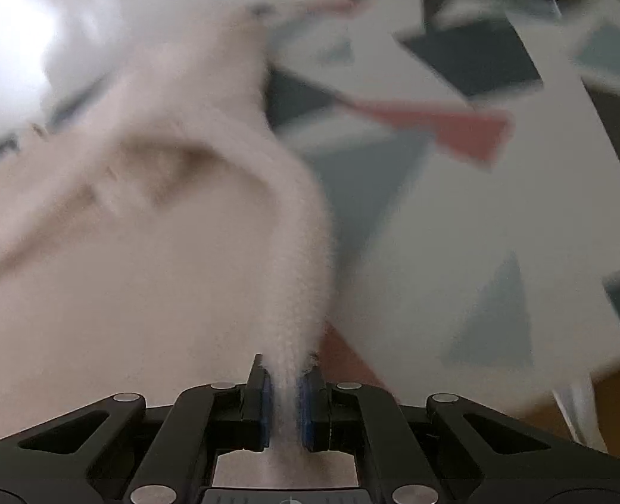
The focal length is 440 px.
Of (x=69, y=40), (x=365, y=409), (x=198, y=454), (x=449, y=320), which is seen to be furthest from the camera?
(x=69, y=40)

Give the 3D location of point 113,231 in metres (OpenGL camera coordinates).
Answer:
(-0.123, 0.013, -0.260)

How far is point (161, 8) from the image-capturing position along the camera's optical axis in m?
0.557

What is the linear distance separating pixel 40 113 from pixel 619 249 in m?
0.774

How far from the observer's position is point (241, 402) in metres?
0.095

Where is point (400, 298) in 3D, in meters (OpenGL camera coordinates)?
(0.042, -0.021, -0.203)

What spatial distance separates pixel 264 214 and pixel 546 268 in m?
0.144

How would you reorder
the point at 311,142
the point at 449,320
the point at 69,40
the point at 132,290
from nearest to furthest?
1. the point at 449,320
2. the point at 132,290
3. the point at 311,142
4. the point at 69,40

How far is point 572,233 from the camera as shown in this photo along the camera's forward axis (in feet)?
0.638

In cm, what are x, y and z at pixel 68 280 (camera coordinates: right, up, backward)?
(-14.8, -1.7, -24.3)

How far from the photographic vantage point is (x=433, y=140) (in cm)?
26.9

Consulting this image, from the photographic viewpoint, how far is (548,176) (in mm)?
222

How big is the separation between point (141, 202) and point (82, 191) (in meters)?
0.067

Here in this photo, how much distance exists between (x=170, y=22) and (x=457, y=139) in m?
0.510

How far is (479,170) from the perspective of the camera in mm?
240

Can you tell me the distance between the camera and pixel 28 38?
527 mm

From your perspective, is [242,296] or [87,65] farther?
[87,65]

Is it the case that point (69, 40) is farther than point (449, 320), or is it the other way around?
point (69, 40)

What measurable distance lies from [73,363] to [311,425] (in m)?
0.168

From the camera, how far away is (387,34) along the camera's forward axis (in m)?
0.391

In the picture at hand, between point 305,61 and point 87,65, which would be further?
point 87,65

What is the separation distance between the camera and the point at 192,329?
0.646 feet

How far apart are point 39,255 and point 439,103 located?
0.302 meters
